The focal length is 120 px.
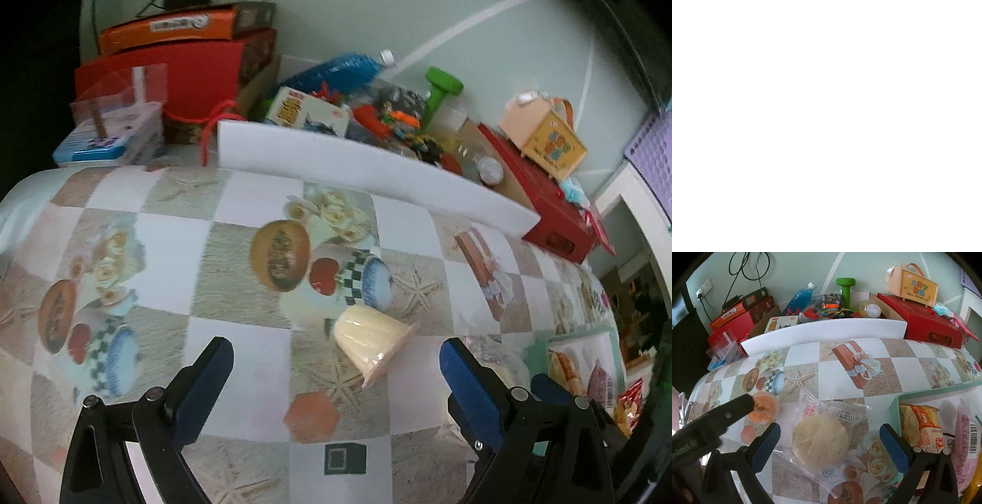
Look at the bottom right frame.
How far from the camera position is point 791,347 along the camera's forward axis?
0.224 m

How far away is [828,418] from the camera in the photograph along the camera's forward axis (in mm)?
109

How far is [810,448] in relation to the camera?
0.090 metres

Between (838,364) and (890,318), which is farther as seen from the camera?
(890,318)

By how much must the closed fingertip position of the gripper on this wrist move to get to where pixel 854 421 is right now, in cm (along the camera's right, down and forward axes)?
(3.0, 0.3, 1.0)

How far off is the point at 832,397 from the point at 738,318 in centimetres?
40.8

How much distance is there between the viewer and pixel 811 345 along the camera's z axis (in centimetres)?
21.8

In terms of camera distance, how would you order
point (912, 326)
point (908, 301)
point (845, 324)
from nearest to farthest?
point (845, 324), point (912, 326), point (908, 301)

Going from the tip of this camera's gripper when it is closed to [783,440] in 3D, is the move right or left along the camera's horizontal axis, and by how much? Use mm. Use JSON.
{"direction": "left", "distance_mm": 58}

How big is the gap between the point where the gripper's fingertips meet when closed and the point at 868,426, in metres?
0.047

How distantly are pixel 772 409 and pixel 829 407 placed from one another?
0.076 m

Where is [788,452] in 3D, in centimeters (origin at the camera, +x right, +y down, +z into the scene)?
(-4.9, 7.7, 12.6)

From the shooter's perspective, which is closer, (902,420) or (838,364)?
(902,420)

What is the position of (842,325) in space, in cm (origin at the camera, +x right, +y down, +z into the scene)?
(2.7, -12.7, 21.3)

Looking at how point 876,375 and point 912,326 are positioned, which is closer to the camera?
point 876,375

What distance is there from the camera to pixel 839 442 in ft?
0.335

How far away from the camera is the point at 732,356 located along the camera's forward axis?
30.9 centimetres

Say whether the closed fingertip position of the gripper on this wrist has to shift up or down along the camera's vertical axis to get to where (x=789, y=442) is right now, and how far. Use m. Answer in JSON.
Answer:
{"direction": "down", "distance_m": 0.030}

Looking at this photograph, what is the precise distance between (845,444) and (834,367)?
0.115 m

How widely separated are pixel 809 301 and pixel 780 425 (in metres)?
0.436

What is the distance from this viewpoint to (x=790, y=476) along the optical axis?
10.8 centimetres

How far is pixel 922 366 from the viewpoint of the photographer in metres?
0.164

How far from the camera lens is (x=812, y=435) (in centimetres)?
9.6

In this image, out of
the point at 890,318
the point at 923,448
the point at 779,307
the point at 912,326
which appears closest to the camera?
the point at 923,448

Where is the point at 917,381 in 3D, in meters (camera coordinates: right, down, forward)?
(0.141, -0.012, 0.153)

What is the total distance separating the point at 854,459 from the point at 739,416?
0.406 ft

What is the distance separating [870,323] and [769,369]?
0.217 metres
